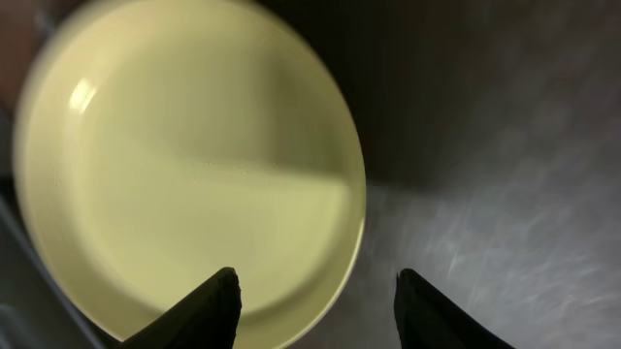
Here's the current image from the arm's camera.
Please report the distance between the fingertips and the yellow plate at (190,169). Answer in millimeters. About 121mm.
